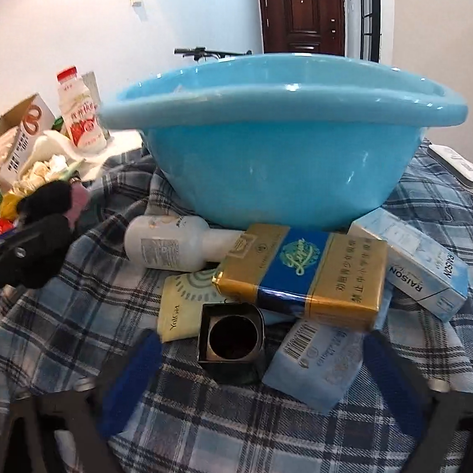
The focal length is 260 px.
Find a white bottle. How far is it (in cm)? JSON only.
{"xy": [175, 243], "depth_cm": 15.8}
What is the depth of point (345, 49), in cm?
248.7
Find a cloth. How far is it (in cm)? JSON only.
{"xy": [200, 447], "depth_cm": 10.5}
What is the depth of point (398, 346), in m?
0.13
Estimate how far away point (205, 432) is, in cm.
11.1
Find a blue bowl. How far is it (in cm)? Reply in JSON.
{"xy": [304, 140], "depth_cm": 10.5}
